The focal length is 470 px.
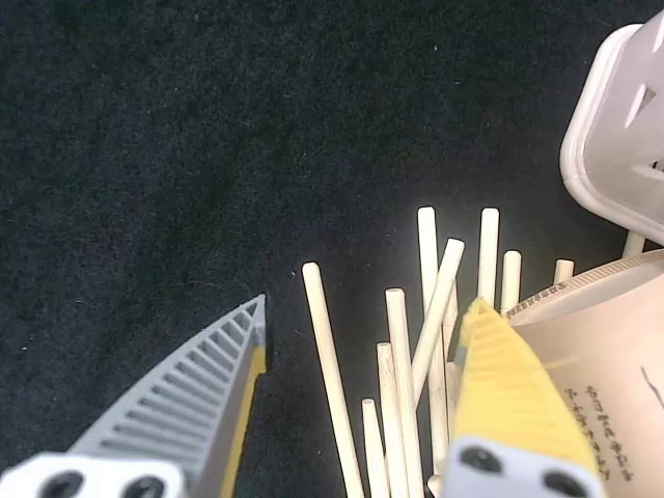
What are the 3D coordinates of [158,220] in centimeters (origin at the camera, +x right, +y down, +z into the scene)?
(-5.7, -0.8, 16.5)

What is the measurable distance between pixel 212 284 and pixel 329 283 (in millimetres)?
41

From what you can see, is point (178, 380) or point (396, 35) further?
point (396, 35)

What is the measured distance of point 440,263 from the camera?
170 millimetres

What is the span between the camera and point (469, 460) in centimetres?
8.5

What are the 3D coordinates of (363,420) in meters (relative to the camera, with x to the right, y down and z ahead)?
(0.015, 0.062, 0.165)

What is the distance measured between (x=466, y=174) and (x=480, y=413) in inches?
3.80

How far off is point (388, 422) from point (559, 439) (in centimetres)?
8.1

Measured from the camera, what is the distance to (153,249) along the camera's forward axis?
0.164m

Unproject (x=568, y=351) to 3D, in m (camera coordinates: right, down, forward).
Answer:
(0.058, 0.025, 0.112)

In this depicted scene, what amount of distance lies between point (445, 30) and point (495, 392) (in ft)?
0.428

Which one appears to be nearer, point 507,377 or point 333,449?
point 507,377

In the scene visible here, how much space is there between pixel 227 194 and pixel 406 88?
2.95 inches

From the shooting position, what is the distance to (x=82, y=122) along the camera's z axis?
165 millimetres

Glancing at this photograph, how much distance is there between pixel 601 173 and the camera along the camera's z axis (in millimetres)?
156

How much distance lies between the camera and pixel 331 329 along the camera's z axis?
0.546ft

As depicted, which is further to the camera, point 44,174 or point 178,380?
point 44,174

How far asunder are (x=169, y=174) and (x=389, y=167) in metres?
0.078

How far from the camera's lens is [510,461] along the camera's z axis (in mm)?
84

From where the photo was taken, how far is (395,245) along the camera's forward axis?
0.169 meters

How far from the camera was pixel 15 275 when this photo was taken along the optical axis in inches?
6.38
